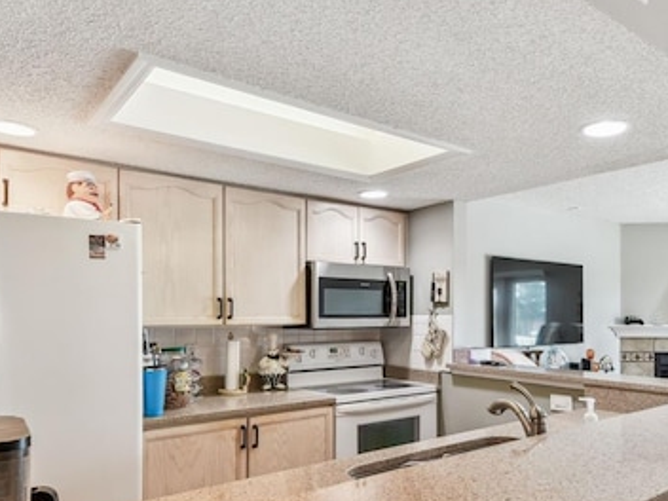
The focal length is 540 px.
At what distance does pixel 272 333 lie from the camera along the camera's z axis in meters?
3.42

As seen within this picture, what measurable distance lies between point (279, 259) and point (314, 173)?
0.63 metres

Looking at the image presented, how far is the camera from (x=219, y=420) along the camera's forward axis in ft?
8.70

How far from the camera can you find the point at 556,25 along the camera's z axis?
4.17 ft

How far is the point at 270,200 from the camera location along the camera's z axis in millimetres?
3213

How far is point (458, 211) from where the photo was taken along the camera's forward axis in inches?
138

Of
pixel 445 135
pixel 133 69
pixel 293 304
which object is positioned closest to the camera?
pixel 133 69

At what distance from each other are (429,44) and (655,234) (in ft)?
17.1

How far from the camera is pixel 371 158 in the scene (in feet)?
9.52

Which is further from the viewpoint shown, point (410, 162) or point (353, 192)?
point (353, 192)

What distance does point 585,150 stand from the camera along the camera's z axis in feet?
7.31

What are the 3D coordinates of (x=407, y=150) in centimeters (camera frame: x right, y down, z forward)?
(37, -48, 269)

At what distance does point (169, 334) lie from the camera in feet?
10.3

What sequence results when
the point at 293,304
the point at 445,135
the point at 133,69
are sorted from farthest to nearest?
the point at 293,304 → the point at 445,135 → the point at 133,69

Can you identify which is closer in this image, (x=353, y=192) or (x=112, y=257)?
(x=112, y=257)

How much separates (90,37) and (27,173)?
4.38 ft

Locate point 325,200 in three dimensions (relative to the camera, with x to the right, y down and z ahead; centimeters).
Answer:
(-3, -30, 343)

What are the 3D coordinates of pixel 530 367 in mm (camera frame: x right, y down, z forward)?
(1210, 717, 3146)

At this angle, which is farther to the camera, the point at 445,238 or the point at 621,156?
the point at 445,238

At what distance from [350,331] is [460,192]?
1.26 meters

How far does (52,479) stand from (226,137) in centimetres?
152

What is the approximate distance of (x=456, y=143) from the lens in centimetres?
222

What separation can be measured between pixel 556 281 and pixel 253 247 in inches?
112
